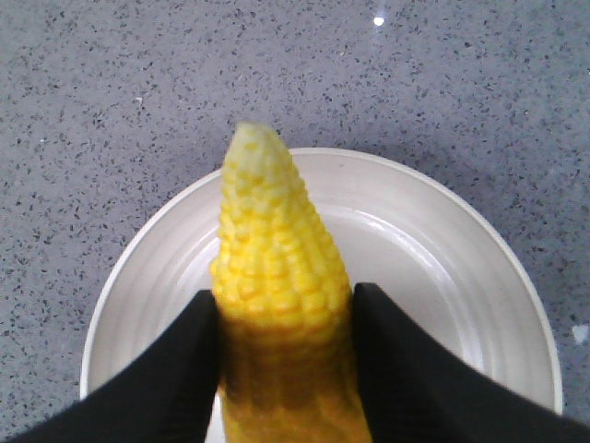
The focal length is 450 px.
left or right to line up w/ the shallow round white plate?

Easy: right.

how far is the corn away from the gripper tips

About 0.8 inches from the corn.

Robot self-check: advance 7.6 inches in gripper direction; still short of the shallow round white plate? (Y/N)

N

